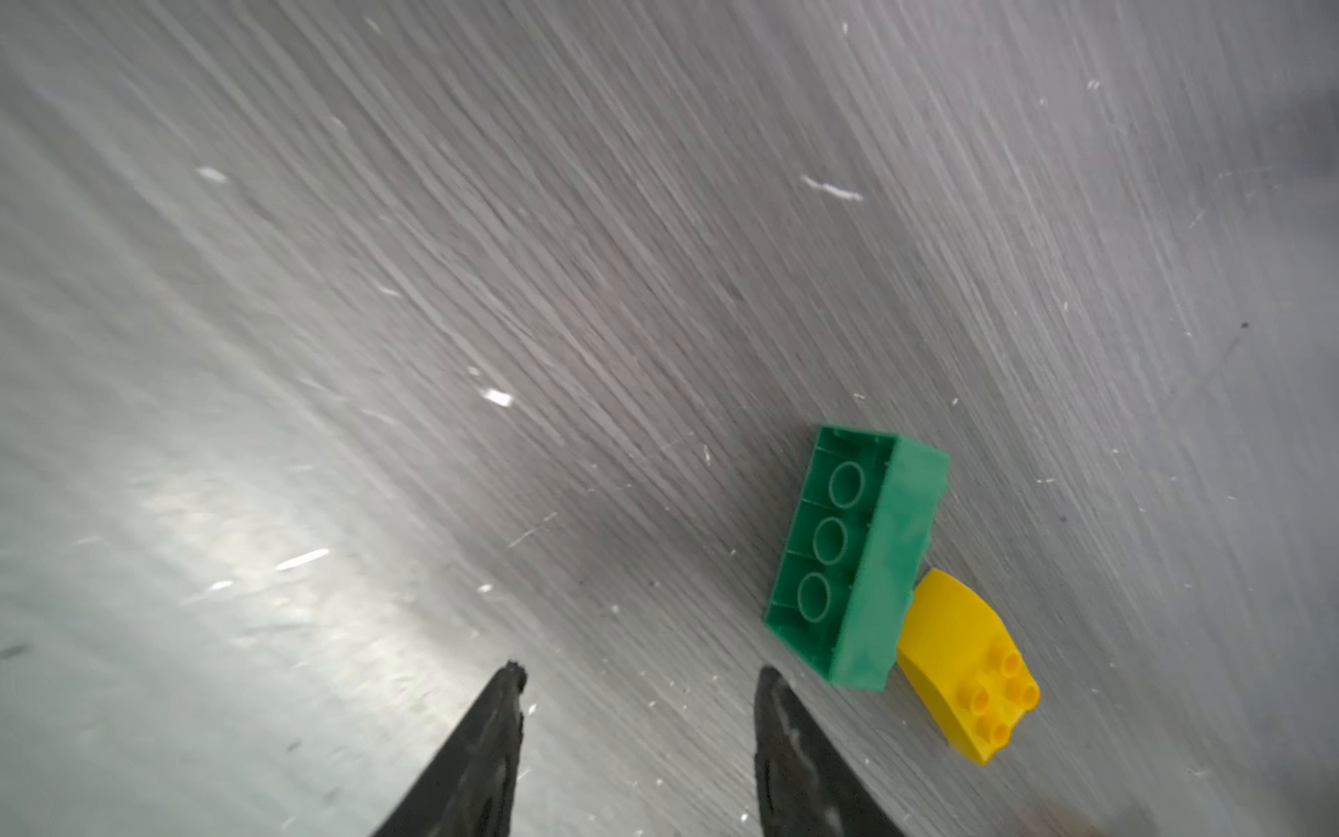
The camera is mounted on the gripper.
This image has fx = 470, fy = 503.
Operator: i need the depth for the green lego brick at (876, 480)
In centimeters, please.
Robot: 13.1 centimeters
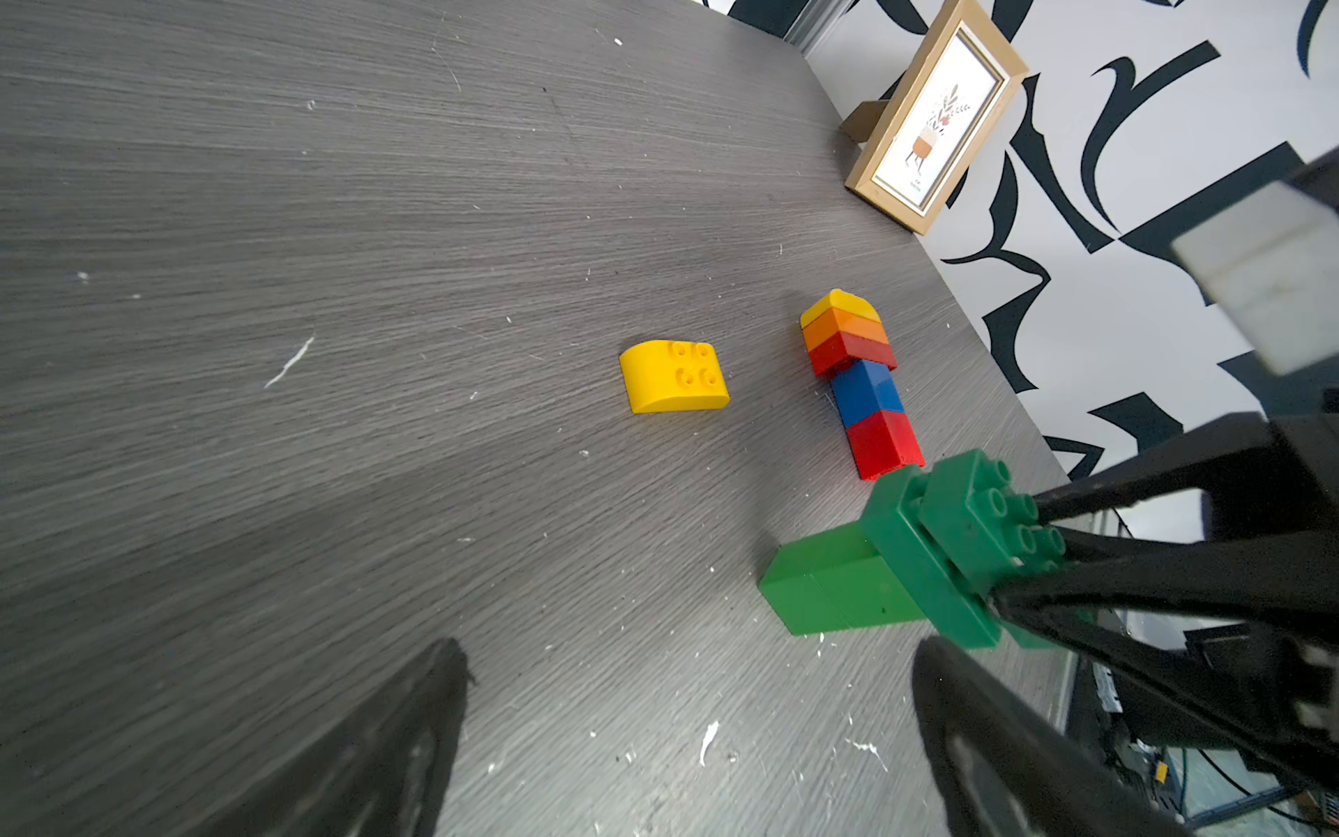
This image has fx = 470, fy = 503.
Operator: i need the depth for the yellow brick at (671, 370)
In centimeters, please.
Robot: 24.5 centimeters
